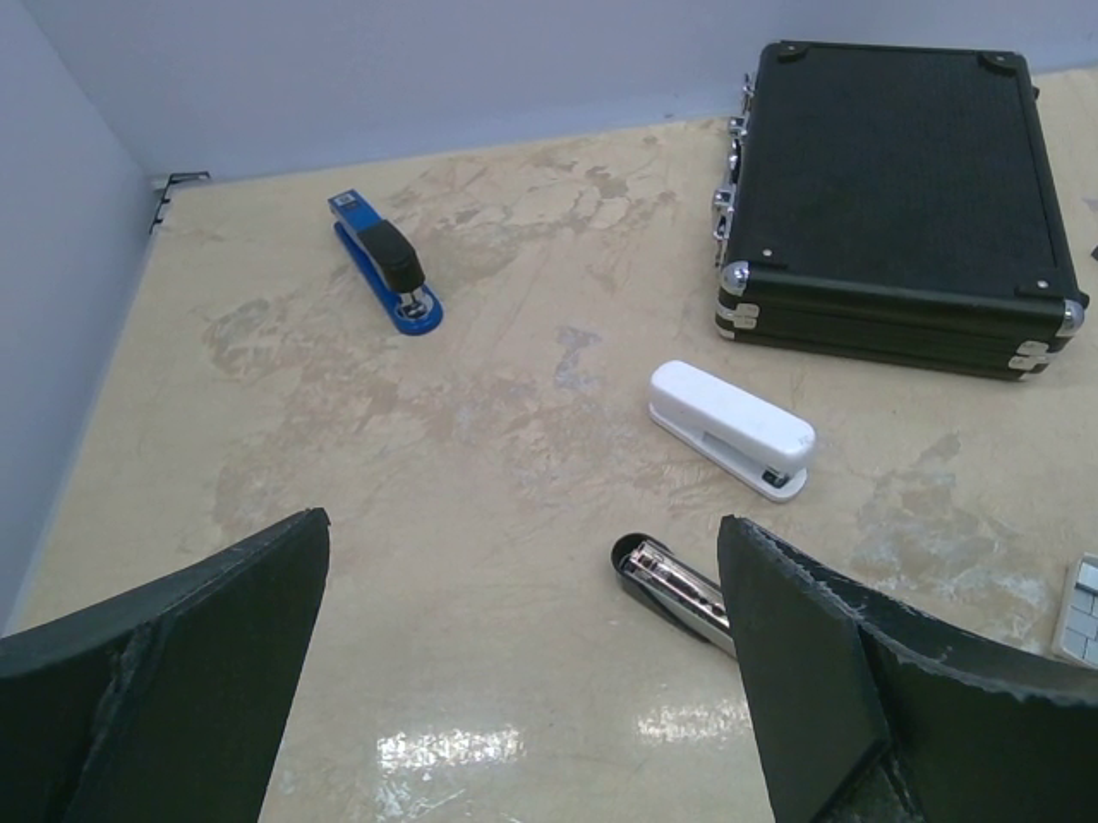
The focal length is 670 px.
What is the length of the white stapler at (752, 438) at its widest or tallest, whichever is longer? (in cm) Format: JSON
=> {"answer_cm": 10.0}
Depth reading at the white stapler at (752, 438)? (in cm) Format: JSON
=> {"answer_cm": 36.5}
